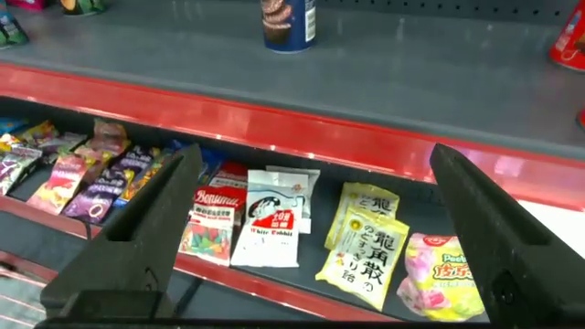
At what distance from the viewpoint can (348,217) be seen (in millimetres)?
659

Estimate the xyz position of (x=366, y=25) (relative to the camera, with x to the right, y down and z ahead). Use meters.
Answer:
(0.108, -0.204, 0.442)

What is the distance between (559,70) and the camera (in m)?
0.33

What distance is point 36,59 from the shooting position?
1.224ft

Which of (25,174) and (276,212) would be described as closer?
(276,212)

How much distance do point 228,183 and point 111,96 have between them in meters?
0.42

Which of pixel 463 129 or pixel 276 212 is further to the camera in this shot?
pixel 276 212

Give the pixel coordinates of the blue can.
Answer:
(289,23)

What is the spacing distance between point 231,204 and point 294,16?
437 mm

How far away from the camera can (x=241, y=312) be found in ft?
3.08

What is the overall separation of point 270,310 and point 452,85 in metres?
0.83

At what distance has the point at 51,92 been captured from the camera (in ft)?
1.18

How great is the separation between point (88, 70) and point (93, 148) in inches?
23.96

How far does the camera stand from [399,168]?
263 mm

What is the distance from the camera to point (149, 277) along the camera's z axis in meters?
0.08

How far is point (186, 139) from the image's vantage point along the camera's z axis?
83.2 centimetres

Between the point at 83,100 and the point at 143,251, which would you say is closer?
the point at 143,251

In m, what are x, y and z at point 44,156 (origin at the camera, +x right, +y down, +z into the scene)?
(-0.705, -0.022, 0.851)
